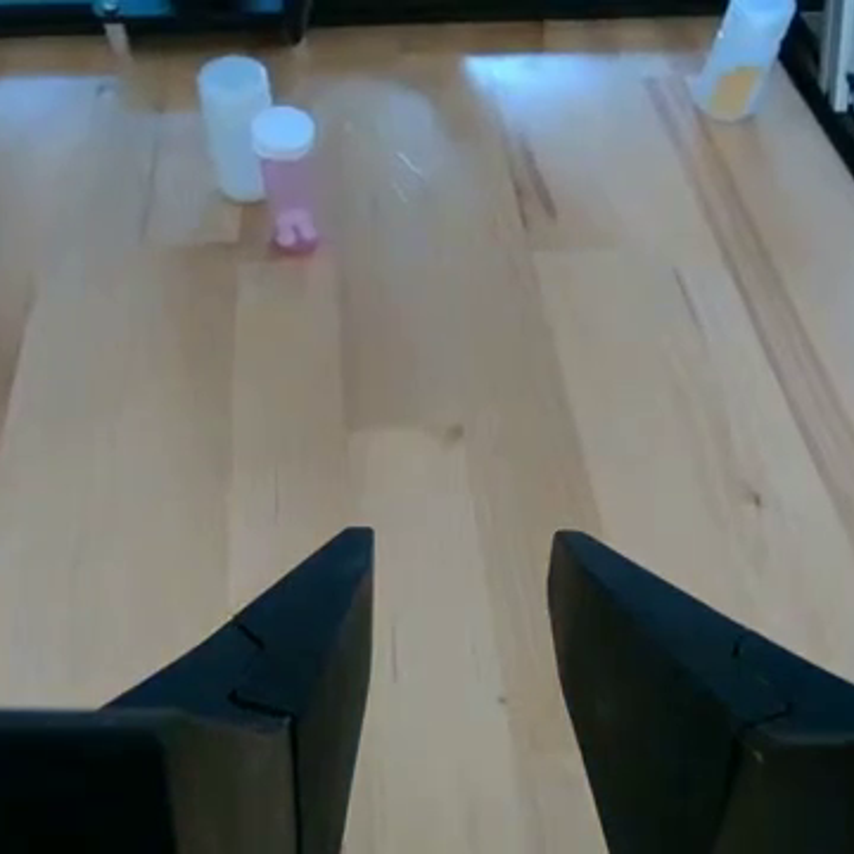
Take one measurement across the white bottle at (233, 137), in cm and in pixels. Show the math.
Physical size ≈ 6.6 cm
Opposite edges: (233, 55), (233, 200)
Apparent size = 200 − 55 = 145 px
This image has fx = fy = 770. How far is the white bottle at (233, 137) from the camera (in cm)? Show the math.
Depth = focal length × physical size / apparent size = 770 × 6.6 / 145 = 35.0 cm
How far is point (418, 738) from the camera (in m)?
0.250
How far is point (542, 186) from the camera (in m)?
0.399
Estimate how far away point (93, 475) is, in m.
0.302
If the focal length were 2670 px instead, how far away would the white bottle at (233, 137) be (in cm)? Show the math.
Depth = focal length × physical size / apparent size = 2670 × 6.6 / 145 = 121.5 cm
